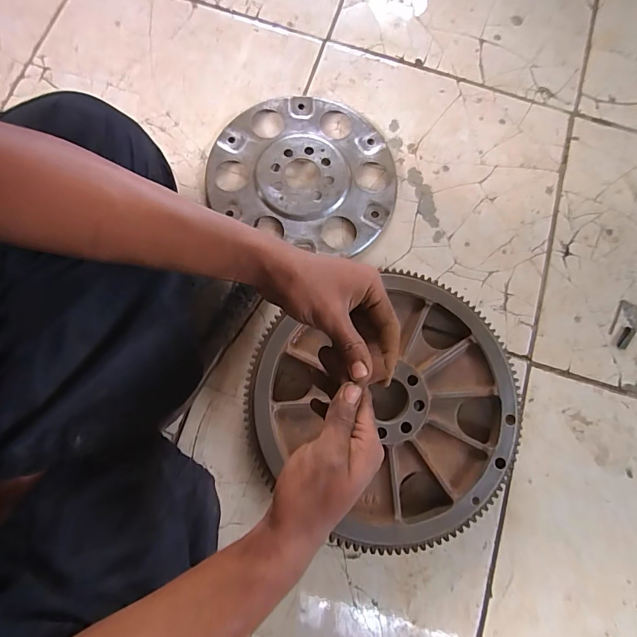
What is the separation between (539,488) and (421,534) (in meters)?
0.173

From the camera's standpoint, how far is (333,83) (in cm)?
61.2

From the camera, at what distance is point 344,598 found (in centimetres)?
44.7

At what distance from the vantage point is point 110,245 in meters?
0.301

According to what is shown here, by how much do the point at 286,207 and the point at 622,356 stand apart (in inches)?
19.36

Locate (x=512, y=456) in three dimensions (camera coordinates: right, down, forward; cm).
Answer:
(22.3, 15.8, 45.3)

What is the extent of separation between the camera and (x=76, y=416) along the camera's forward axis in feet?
1.212

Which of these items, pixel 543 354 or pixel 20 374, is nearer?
pixel 20 374

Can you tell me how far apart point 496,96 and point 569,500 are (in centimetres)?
58.5

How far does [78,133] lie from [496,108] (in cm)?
57.6

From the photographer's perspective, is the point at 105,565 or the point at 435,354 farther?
the point at 435,354

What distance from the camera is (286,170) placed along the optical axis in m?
0.567

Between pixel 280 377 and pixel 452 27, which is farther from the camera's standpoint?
pixel 452 27

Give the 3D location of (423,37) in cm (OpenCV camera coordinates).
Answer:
(16.9, -45.3, 63.6)

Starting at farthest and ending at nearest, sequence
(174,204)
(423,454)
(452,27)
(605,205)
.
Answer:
1. (452,27)
2. (605,205)
3. (423,454)
4. (174,204)

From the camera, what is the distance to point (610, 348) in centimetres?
52.6

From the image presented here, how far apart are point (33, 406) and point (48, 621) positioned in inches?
6.56

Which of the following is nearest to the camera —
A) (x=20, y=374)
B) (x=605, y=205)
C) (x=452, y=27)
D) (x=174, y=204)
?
(x=174, y=204)

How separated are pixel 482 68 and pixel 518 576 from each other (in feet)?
2.350

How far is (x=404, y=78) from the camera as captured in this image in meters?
0.625

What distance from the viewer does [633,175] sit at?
586mm

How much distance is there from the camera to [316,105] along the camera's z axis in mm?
593

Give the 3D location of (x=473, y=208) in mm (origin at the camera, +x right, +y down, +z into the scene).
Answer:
(225, -160, 572)
